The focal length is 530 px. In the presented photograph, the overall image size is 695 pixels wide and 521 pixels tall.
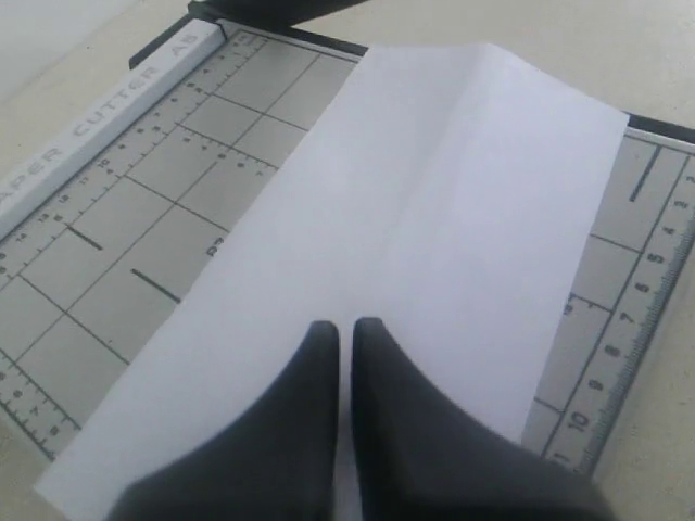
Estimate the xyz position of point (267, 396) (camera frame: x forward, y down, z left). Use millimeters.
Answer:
(82, 24, 12)

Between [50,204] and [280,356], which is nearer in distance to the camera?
[280,356]

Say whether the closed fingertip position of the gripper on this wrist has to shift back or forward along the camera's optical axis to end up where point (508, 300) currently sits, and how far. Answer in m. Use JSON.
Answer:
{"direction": "forward", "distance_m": 0.021}

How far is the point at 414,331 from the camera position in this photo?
140mm

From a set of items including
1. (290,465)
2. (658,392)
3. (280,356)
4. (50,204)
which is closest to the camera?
(290,465)

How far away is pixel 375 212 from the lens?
0.167m

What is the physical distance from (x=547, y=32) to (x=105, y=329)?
0.212m

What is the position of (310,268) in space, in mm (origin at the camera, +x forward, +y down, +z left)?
(162, 10, 11)

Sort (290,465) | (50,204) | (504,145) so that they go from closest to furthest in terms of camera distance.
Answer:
1. (290,465)
2. (504,145)
3. (50,204)

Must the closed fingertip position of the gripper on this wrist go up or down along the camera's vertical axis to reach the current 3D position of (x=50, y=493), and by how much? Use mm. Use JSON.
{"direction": "down", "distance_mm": 34}

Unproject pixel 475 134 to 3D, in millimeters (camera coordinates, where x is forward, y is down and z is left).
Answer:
(171, -33, -41)

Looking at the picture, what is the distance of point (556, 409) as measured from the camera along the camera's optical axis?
124 millimetres

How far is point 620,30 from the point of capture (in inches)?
8.74

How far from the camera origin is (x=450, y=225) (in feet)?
0.510

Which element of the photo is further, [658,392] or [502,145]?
[502,145]

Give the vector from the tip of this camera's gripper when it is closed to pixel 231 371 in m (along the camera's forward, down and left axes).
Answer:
(0.027, 0.005, 0.033)

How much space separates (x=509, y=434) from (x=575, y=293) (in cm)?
4.1

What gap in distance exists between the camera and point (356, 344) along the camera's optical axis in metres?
0.102

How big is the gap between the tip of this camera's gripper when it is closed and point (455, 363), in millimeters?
29

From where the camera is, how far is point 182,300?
16.7 cm

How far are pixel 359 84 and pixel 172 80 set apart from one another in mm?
85

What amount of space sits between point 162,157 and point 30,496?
120 mm

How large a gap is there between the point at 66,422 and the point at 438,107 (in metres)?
0.150

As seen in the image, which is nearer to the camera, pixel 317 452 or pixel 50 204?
pixel 317 452

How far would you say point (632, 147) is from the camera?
0.164m

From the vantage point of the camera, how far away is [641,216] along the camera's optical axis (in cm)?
15.0

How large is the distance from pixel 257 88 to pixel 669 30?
0.167m
